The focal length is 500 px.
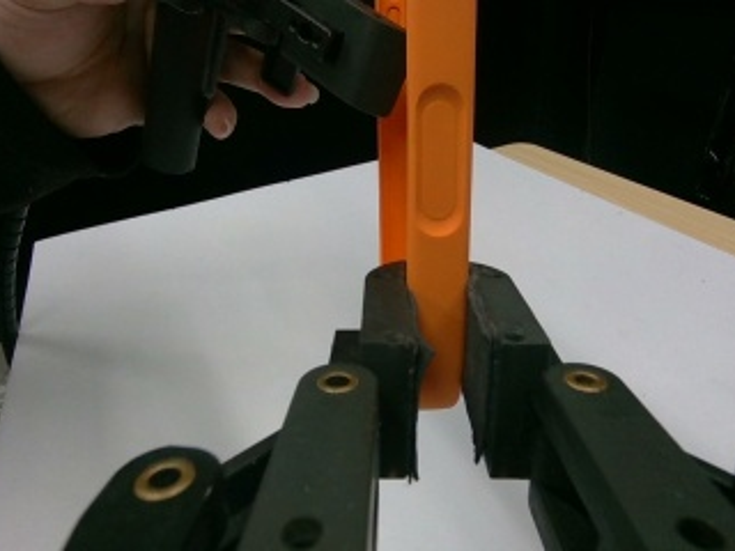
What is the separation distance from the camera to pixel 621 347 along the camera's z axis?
0.966 ft

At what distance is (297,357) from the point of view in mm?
317

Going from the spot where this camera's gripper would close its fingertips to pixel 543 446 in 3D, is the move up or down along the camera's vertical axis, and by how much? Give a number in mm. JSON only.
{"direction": "down", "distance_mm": 18}

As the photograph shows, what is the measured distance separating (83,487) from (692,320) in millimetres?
361

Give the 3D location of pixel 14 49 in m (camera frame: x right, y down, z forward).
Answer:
(-0.125, -0.080, 0.181)

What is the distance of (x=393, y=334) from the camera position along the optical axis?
3.12 inches

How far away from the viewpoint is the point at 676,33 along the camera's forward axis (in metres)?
1.290

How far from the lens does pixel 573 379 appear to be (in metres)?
0.072

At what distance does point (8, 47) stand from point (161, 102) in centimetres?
5.2

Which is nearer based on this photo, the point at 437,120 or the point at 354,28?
the point at 437,120

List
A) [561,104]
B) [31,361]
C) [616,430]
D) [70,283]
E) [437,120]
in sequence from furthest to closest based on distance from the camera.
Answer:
[561,104] → [70,283] → [31,361] → [437,120] → [616,430]

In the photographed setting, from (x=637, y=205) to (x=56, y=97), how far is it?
49.0 cm

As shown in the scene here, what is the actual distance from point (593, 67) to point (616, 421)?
1.696m

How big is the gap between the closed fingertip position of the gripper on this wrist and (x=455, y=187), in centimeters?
3.3

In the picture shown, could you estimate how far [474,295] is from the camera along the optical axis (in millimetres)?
94

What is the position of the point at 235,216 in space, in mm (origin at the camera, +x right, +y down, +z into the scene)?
(-130, -58, 499)

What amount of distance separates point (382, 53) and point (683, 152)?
1626 millimetres

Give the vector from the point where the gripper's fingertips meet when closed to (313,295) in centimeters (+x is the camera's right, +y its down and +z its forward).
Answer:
(-5.4, 0.6, 26.2)

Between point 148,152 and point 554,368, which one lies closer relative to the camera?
point 554,368

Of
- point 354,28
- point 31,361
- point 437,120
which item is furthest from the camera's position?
point 31,361

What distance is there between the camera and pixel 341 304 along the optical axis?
0.360 metres

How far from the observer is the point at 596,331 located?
1.016 feet

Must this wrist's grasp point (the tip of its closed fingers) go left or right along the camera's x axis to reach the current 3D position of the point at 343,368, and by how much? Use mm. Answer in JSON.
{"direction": "left", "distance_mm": 18}

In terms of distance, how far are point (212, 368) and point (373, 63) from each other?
0.239m

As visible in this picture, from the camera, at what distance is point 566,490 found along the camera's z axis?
70 millimetres

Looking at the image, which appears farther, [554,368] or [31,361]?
[31,361]

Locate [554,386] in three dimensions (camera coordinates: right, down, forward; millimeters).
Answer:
(27, 16, 70)
